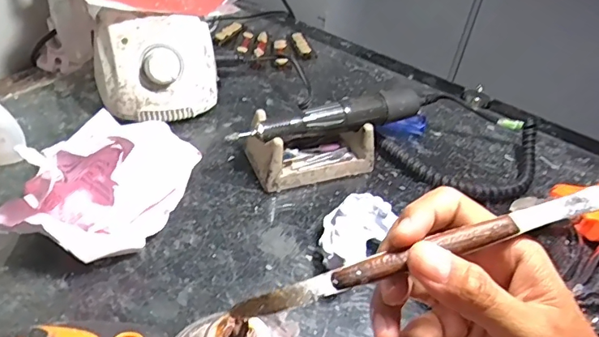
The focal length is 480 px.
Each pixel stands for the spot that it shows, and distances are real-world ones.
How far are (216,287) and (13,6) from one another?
1.179ft

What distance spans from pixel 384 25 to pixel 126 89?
28.31 inches

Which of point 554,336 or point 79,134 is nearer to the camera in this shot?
point 554,336

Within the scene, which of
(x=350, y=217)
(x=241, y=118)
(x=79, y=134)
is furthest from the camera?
(x=241, y=118)

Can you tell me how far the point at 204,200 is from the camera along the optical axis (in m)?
0.371

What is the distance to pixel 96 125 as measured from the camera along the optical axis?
380 millimetres

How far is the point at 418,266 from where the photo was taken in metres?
0.187

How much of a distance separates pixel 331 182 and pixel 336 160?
0.019m

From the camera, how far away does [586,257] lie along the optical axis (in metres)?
0.368

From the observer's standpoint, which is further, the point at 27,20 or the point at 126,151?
the point at 27,20

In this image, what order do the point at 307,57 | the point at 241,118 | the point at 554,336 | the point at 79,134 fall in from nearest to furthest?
the point at 554,336 < the point at 79,134 < the point at 241,118 < the point at 307,57

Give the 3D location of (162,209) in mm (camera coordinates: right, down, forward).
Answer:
(-100, 30, 346)

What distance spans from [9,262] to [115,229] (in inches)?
2.70

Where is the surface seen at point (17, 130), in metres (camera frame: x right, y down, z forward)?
(-0.218, -0.030, 0.361)

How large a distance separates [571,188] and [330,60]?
0.296 meters

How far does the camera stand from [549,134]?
0.501 meters

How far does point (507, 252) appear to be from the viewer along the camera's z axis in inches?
8.28

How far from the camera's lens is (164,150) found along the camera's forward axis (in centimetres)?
37.6

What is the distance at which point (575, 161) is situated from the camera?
1.518 feet

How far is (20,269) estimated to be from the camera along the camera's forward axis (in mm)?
303

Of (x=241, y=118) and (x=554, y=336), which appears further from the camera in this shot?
(x=241, y=118)

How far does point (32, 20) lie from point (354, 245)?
400 millimetres

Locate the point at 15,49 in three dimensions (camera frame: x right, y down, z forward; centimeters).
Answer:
(-28.9, -12.1, 47.4)
